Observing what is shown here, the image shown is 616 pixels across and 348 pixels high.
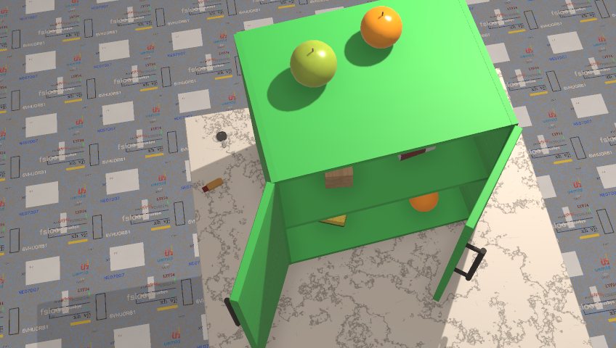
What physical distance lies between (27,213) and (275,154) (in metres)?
1.698

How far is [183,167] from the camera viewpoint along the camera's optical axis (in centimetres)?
265.8

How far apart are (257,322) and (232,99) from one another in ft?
5.173

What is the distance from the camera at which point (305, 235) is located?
156.5cm

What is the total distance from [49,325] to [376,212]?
1371 millimetres

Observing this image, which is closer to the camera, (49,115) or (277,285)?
(277,285)

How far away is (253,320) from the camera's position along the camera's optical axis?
49.57 inches

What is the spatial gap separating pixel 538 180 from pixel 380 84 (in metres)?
1.523

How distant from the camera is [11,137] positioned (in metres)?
2.734

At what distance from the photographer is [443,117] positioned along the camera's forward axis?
1.214 m

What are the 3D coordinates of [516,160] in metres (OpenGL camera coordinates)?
(0.464, 0.030, -1.638)

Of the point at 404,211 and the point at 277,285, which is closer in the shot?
the point at 277,285

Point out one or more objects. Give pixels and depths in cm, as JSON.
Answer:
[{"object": "plug", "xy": [213, 185], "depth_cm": 162.5}]

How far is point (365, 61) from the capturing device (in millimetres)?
1266

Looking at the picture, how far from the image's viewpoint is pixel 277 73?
1261mm

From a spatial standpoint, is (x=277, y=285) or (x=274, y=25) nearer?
(x=274, y=25)

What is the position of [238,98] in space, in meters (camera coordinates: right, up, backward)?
(-0.262, 0.284, -2.775)

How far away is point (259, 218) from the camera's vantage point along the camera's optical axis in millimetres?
1147
